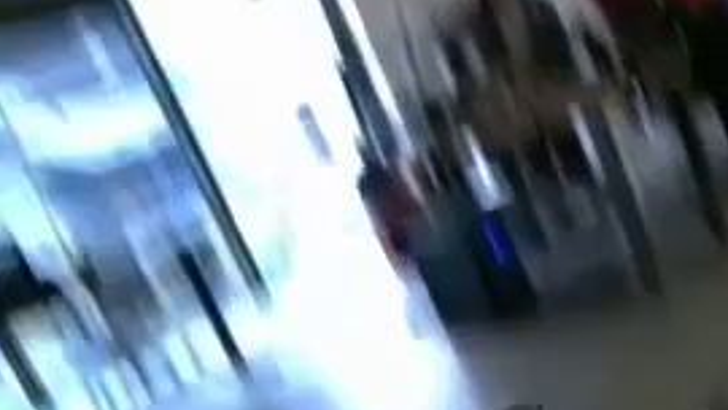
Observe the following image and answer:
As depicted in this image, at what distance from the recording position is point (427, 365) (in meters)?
3.714

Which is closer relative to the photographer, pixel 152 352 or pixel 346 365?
pixel 346 365

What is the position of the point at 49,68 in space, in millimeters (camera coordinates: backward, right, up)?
(-4793, -1478, 640)

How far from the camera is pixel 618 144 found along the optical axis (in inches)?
143.16

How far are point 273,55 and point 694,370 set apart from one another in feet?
9.358

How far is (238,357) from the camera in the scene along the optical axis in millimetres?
4965

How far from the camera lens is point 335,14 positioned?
456.2cm

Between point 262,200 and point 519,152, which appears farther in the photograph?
point 262,200

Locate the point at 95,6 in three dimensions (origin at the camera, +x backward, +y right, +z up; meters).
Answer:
(-4.862, -1.277, 0.959)

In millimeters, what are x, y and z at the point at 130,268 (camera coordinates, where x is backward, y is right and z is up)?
(-4803, -1145, -337)

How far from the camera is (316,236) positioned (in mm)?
4857

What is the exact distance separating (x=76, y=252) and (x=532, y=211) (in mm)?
2302

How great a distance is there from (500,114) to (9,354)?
2606mm

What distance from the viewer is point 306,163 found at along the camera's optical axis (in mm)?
4763

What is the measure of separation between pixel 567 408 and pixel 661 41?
1732 mm

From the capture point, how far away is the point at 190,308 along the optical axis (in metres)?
4.867

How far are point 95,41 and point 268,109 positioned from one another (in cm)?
88.9

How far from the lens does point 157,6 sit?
4.826 meters

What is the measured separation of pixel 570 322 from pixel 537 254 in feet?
2.757

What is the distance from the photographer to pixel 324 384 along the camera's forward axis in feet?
13.356
